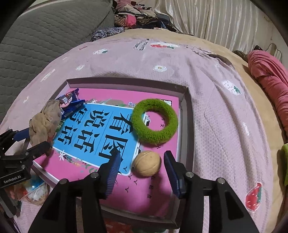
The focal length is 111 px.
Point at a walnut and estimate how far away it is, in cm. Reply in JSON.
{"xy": [147, 166], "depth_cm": 11.8}
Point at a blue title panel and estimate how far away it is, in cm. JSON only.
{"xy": [93, 133], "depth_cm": 17.3}
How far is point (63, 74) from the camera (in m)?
0.299
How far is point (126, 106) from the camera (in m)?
0.203
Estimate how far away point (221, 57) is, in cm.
35.2
